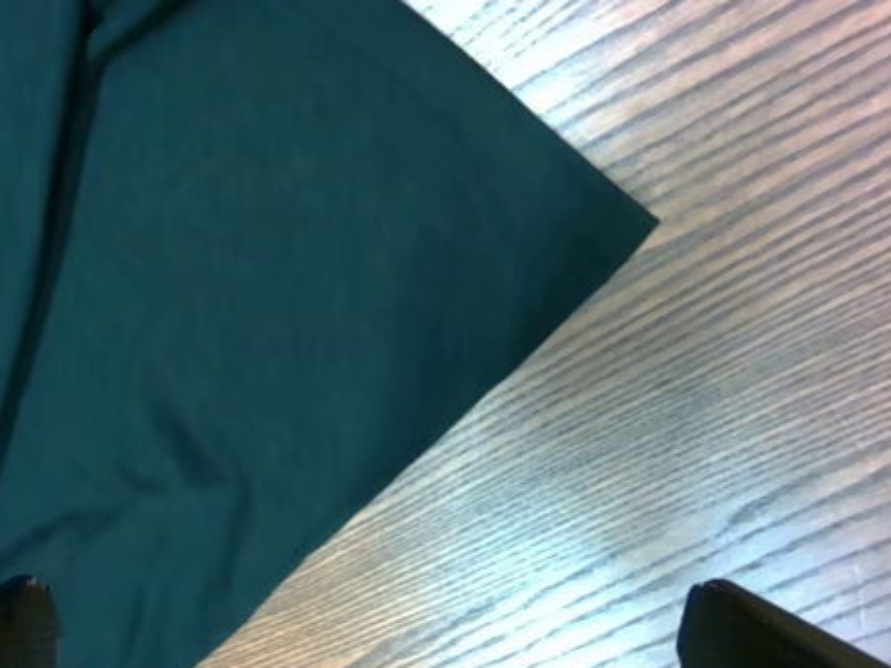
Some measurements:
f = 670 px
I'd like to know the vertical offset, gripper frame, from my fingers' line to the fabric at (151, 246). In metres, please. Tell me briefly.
That's 0.007 m up, gripper frame.

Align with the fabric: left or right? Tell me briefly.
Should be left.

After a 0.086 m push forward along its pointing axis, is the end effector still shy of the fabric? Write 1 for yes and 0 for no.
1

